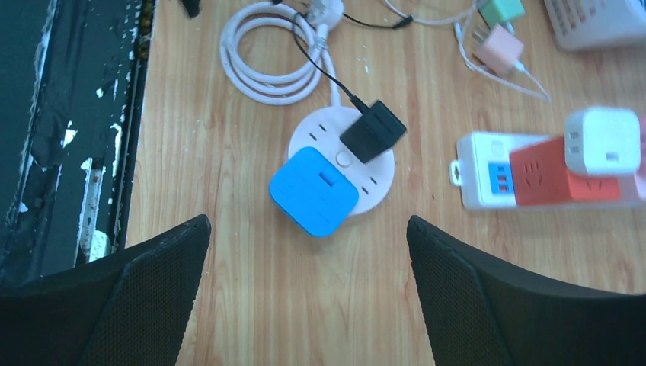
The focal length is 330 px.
distance, fingertips to the white plug at (x=602, y=127) (m) ... 0.280
remaining TCP advance to the round white socket at (x=319, y=130) (m) ... 0.142
TCP lateral offset to the round white socket at (x=319, y=130) (m) ... 0.005 to the right
